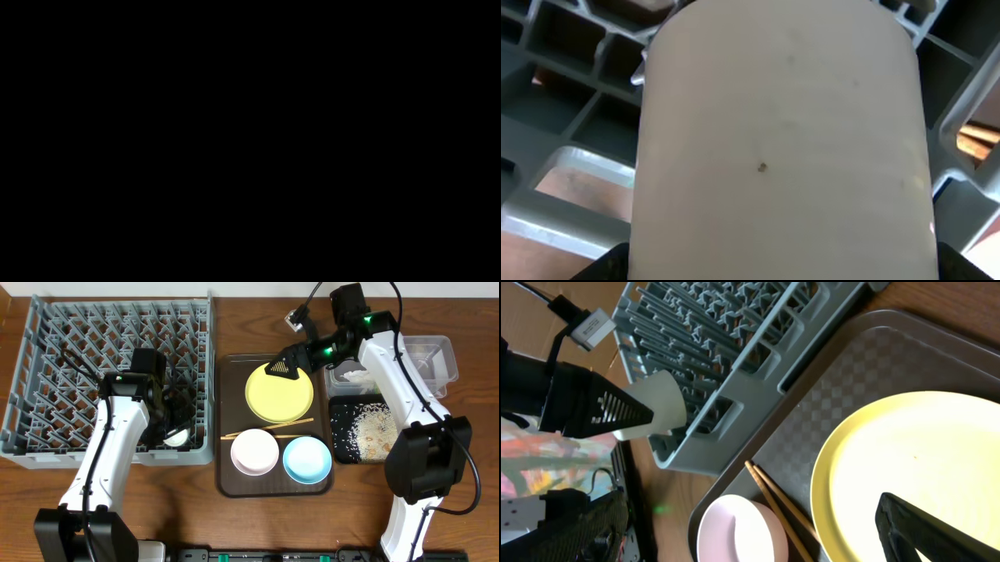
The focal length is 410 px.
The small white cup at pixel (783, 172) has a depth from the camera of 0.068 m.
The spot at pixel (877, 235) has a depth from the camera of 0.068 m.
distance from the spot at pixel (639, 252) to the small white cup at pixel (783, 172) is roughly 0.032 m
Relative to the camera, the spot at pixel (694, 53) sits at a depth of 0.079 m.
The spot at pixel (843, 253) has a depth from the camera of 0.065 m.
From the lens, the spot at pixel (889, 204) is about 0.071 m away.
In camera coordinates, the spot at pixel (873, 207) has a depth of 0.069 m.
